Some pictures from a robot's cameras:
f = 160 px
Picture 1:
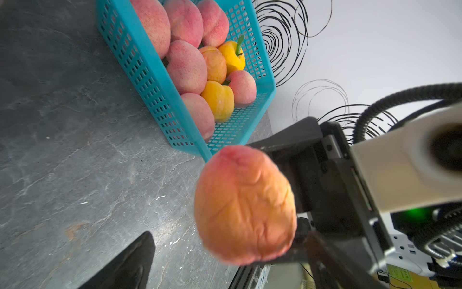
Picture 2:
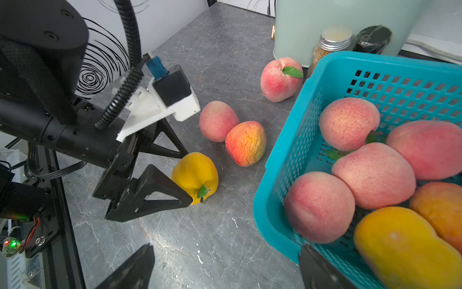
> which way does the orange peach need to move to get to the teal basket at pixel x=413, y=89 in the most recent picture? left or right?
Right
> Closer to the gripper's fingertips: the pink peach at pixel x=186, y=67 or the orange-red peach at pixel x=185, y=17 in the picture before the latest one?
The pink peach
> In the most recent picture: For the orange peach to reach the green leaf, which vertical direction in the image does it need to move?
Up
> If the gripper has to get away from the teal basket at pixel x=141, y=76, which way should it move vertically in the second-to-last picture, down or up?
Down
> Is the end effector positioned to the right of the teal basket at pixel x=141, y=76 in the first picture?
Yes
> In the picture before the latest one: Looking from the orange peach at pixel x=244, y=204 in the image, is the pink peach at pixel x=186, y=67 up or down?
Up
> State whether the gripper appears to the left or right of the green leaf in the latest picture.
Left
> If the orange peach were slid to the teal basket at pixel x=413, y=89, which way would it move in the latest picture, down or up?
Up
